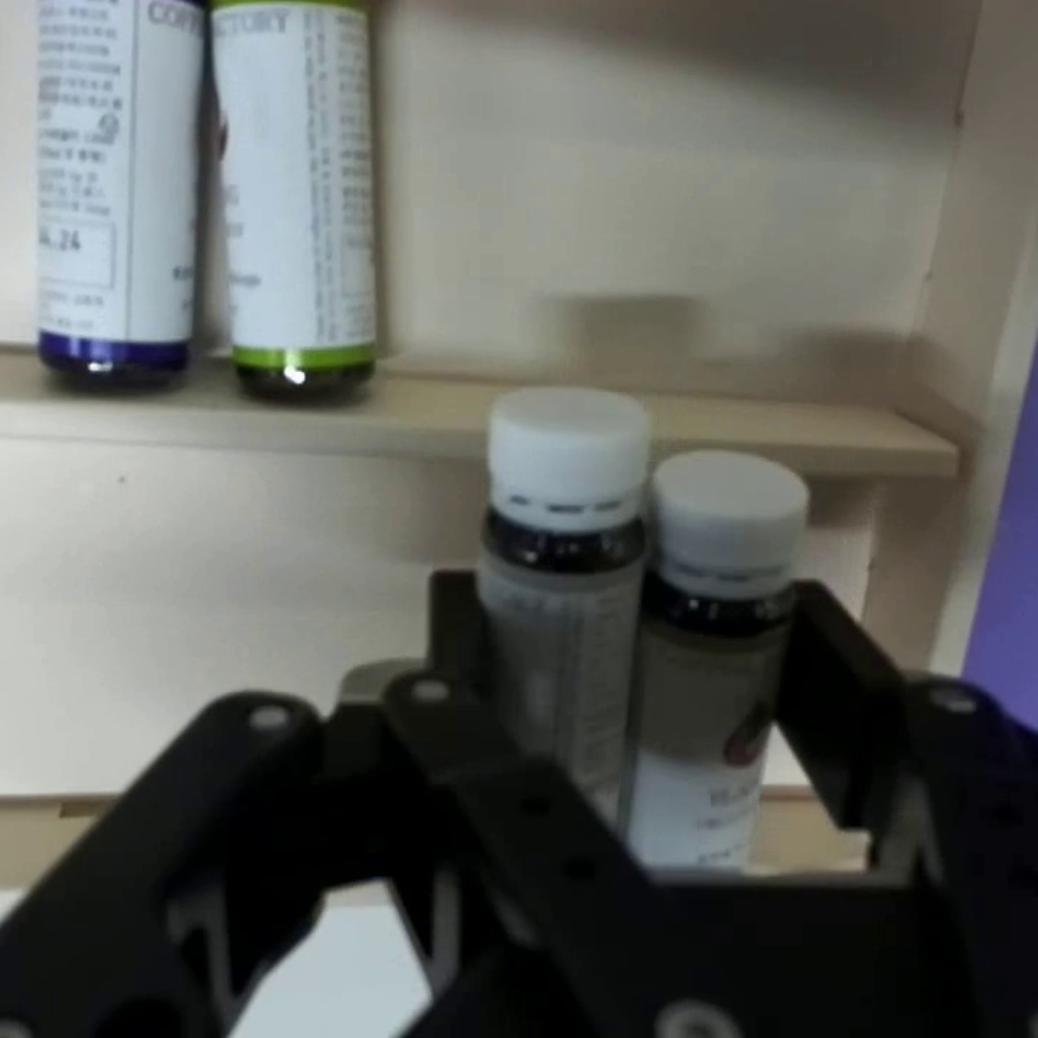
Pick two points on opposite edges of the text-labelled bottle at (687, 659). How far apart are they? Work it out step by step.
Physical span ≈ 2.1 cm
Opposite edges: (637, 655), (780, 667)
Apparent span = √((780 − 637)² + (667 − 655)²) = 144 px
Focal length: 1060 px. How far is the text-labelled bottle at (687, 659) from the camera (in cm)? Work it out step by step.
Distance from the camera = focal length × physical span / apparent span = 1060 × 2.1 / 144 = 15.5 cm
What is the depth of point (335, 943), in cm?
23.0
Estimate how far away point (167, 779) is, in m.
0.106
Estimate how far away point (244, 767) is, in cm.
10.7
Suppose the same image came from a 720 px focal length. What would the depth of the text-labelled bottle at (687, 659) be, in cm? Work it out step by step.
Distance from the camera = focal length × physical span / apparent span = 720 × 2.1 / 144 = 10.5 cm
